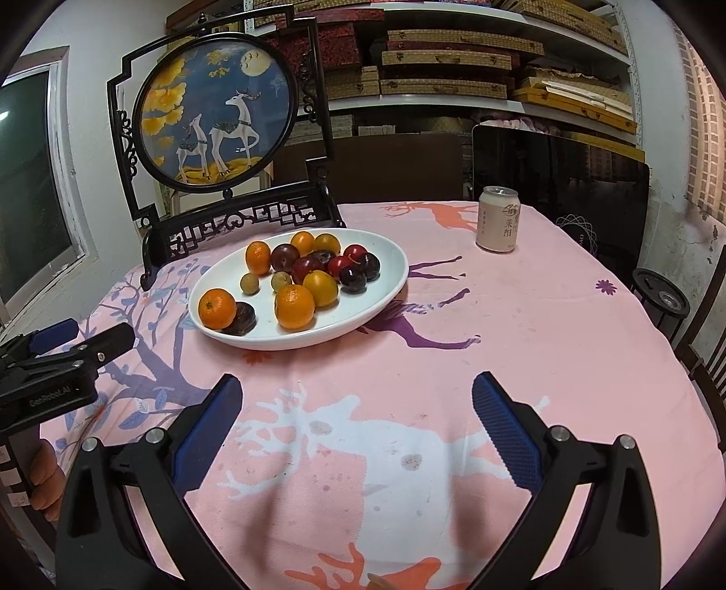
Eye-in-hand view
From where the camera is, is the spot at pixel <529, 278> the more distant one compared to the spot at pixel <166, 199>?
Nope.
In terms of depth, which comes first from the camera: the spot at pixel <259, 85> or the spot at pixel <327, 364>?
The spot at pixel <327, 364>.
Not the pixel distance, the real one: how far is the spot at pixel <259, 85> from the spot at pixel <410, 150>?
Approximately 79.6 centimetres.
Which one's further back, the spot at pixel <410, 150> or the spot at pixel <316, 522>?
The spot at pixel <410, 150>.
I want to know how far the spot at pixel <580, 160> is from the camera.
Approximately 79.2 centimetres.
